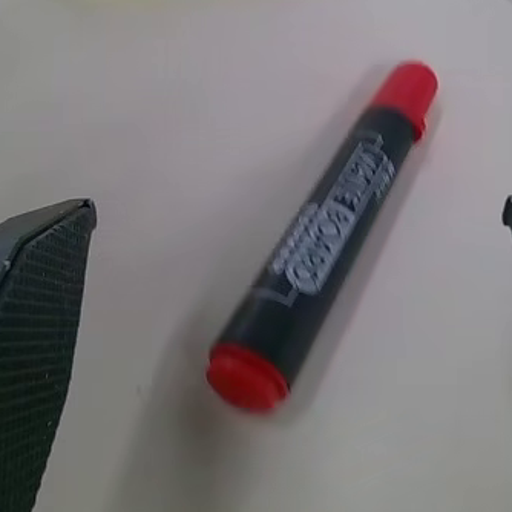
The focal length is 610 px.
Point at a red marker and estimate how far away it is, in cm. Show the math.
Pixel: (322, 235)
Opposite edges: (293, 216), (359, 251)
Size in the image = √((359 − 293)² + (251 − 216)²) = 75 px
Real size ≈ 1.8 cm
Distance = focal length × real size / size in the image = 610 × 1.8 / 75 = 14.6 cm
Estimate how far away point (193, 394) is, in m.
0.12
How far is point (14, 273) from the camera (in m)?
0.07
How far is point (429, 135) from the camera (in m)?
0.19
